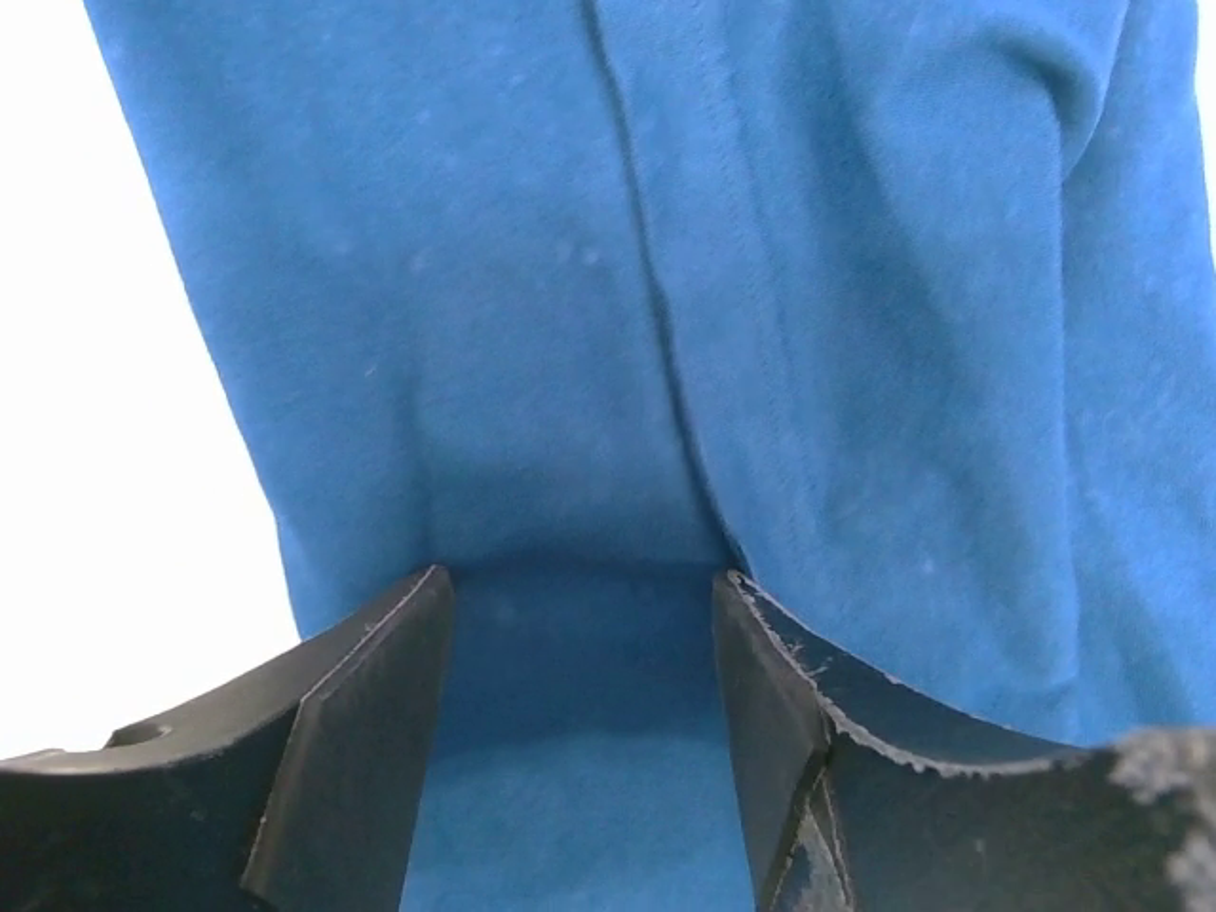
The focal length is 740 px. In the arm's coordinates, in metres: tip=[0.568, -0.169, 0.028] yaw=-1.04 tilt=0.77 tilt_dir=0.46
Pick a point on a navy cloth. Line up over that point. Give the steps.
Navy cloth: at (597, 303)
Going straight down, the gripper lands at: (579, 581)
Error right in the image ≈ 0.003 m
Error up in the image ≈ 0.055 m
Image right, in the arm's axes = (cos(yaw), sin(yaw)) = (cos(-1.04), sin(-1.04)) = (0.506, -0.862)
Image up, in the arm's axes = (-sin(yaw), cos(yaw)) = (0.862, 0.506)
Move = error right * image right + error up * image up = 0.003 * (0.506, -0.862) + 0.055 * (0.862, 0.506) = (0.049, 0.025) m
New position = tip + move = (0.568, -0.169) + (0.049, 0.025) = (0.617, -0.144) m
Distance to move = sqrt(0.049^2 + 0.025^2) = 0.055 m
Lined up to begin with (within 0.02 m)? 0.055 >= 0.02, so no
